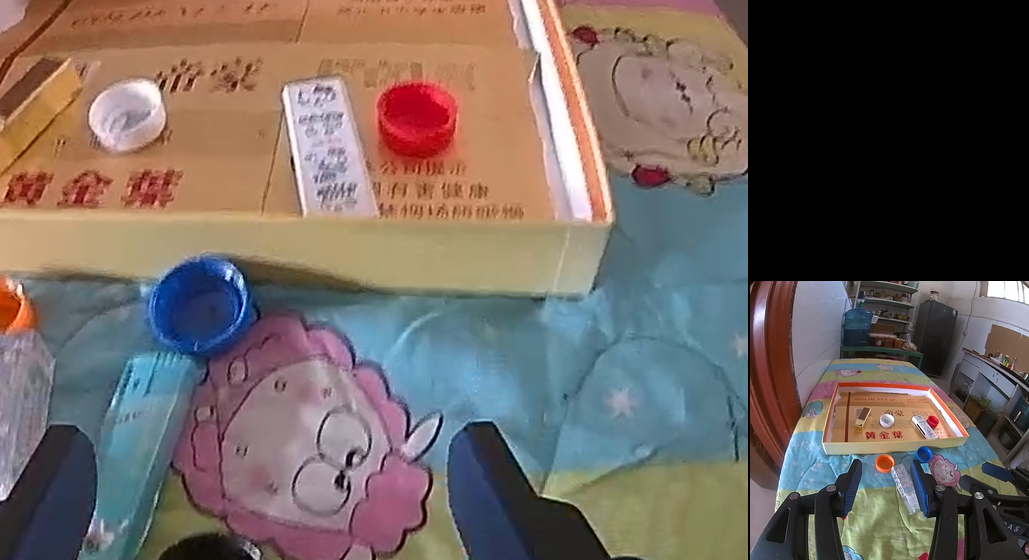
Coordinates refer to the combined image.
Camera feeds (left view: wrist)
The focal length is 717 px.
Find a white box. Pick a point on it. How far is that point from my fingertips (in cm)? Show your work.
Where the fingertips would meet: pixel (283, 449), depth ≈ 12.9 cm
White box: pixel (322, 145), depth ≈ 25.4 cm
Forward = object depth - fingertip depth = 25.4 - 12.9 = 12.5 cm
Right of the fingertips ≈ 1.5 cm
Down from the fingertips ≈ -7.4 cm
Straight-line distance = sqrt(forward^2 + right^2 + down^2) = sqrt(12.5^2 + 1.5^2 + (-7.4)^2) = 14.6 cm
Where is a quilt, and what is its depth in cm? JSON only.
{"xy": [691, 372], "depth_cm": 18.8}
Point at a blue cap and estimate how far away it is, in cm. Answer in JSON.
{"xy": [199, 302], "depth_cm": 22.5}
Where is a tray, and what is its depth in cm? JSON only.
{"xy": [568, 90], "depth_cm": 24.3}
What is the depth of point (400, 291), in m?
0.222
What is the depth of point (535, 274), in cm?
20.8
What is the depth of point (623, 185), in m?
0.243
